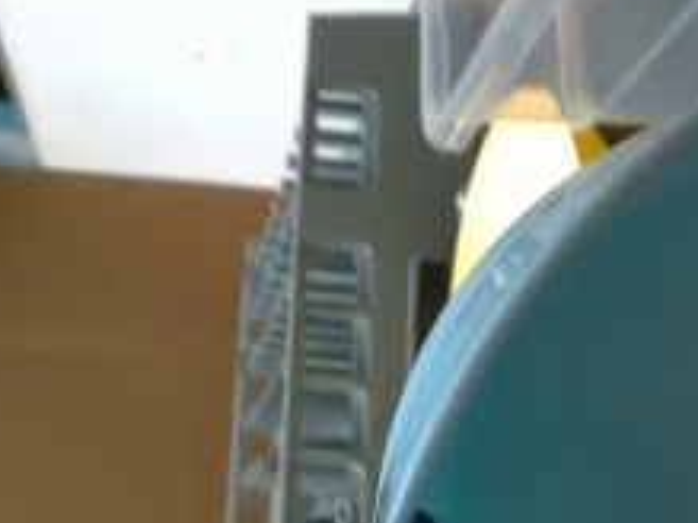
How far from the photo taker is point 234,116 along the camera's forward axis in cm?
105.7

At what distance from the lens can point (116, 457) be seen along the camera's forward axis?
117.2 cm

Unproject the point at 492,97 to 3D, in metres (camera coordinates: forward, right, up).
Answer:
(0.211, 0.029, 0.034)

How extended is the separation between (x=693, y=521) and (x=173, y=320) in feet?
3.666

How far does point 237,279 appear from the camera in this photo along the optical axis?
1237mm

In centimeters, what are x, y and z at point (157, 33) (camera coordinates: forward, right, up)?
(90.1, -16.8, 20.0)

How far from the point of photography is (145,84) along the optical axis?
3.301 feet

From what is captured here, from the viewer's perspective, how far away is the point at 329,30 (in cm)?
60.6

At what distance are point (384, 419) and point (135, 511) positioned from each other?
27.04 inches

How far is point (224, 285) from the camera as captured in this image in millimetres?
1233

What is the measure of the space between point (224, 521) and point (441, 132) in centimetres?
99.9

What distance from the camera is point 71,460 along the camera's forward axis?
45.94 inches

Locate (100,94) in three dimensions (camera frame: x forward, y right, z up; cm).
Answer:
(103.3, -24.9, 16.9)

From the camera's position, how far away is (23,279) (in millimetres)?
1210

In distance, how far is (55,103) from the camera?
1.069 m
